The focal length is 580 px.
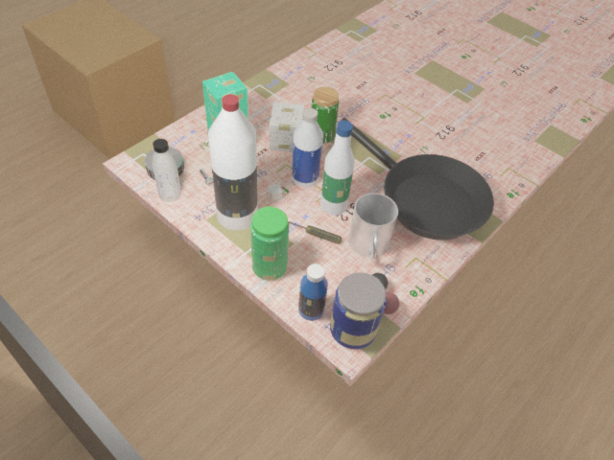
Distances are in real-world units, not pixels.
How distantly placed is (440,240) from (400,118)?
392 mm

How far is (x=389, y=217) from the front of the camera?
1195mm

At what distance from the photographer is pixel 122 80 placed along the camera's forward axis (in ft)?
7.069

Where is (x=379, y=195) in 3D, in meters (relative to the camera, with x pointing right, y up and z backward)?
(0.146, 0.071, -1.171)

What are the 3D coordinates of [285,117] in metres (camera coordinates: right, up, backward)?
(-0.050, 0.260, -1.337)

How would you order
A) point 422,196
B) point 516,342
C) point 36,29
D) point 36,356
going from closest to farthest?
point 36,356, point 422,196, point 516,342, point 36,29

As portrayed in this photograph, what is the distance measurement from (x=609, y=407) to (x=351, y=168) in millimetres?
1264

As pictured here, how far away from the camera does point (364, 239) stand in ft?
3.799

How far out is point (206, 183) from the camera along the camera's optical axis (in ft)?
4.217

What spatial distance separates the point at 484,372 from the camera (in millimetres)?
1858

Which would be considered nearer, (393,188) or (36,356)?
(36,356)

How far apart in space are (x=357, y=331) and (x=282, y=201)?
39.0 centimetres

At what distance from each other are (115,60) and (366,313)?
61.26 inches

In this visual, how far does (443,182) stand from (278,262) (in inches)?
18.53

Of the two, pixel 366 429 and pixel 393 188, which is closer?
pixel 393 188

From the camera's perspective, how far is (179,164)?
128.9 cm

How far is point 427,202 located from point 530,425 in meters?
0.896

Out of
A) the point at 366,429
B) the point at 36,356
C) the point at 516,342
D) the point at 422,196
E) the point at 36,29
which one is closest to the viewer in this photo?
the point at 36,356

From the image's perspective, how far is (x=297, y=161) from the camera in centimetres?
125.5

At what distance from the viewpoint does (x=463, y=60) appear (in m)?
1.648

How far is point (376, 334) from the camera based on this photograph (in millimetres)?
1088

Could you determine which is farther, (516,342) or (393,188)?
(516,342)

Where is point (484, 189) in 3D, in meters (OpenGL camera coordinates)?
(0.394, 0.091, -1.291)
